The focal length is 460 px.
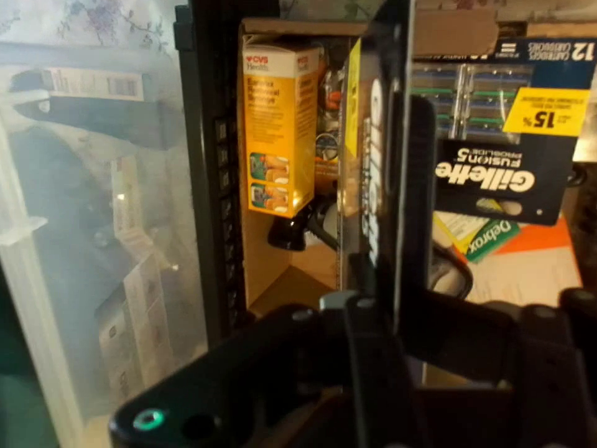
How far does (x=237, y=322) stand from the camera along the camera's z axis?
0.419 m

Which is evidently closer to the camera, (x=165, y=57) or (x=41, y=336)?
(x=41, y=336)

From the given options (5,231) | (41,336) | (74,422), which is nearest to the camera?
(5,231)

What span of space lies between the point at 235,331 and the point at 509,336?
0.333 metres

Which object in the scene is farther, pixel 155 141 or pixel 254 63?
pixel 155 141

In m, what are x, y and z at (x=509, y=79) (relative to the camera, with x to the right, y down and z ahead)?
(0.143, -0.098, 0.313)

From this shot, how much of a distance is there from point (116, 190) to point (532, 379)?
40.3 cm

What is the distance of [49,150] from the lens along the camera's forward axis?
1.675 ft

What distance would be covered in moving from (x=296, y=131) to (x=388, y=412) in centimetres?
28.8

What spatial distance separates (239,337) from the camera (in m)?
0.111

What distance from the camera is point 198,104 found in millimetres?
328

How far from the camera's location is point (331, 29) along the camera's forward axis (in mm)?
316

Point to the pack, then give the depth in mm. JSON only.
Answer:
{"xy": [372, 155], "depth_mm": 152}

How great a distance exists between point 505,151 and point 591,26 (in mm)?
91

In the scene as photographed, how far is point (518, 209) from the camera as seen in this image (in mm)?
350

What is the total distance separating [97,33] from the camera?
1.512ft

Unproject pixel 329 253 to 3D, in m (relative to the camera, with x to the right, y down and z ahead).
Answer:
(0.033, 0.031, 0.484)

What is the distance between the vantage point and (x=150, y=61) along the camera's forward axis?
0.423 metres
